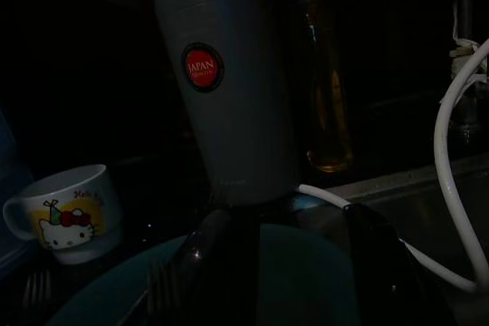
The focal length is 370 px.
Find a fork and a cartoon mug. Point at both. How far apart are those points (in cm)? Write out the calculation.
Fork: pixel (37, 289), depth ≈ 32.9 cm
Cartoon mug: pixel (71, 209), depth ≈ 34.5 cm
Offset in the image plane ≈ 7.3 cm
Depth offset = 34.5 - 32.9 = 1.6 cm
Straight-line distance = sqrt(offset in the image plane^2 + depth offset^2) = sqrt(7.3^2 + 1.6^2) = 7.5 cm
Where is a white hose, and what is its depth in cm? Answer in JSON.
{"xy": [474, 252], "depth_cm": 28.2}
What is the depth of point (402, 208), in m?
0.439
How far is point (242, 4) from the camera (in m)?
0.347
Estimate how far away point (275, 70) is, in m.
0.389
